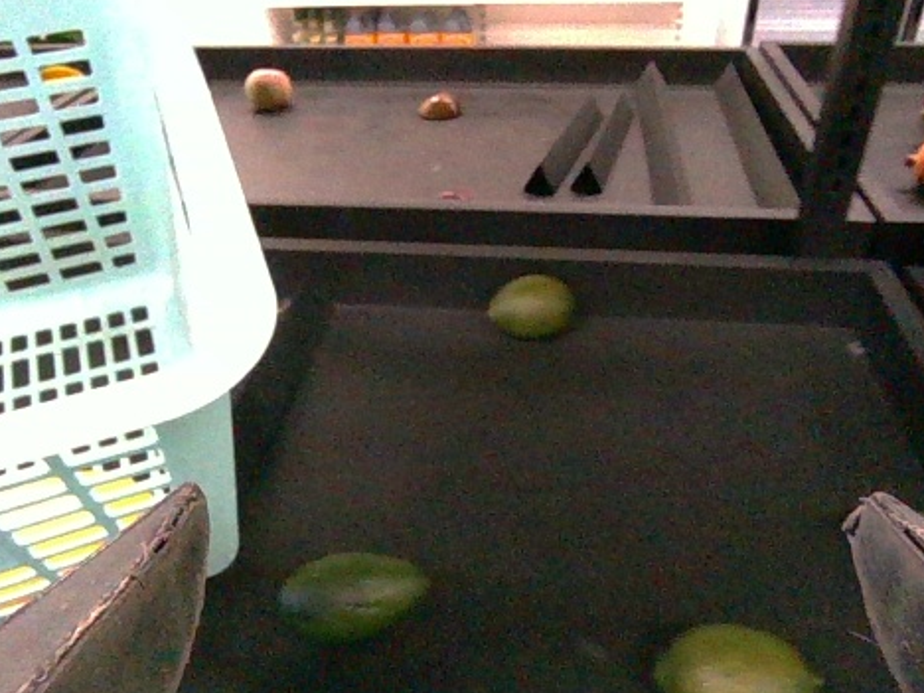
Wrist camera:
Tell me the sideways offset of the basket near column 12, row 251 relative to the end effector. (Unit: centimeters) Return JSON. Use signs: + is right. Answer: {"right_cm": -25.7}
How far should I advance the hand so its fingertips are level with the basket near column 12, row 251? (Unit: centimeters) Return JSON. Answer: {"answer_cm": 31.7}
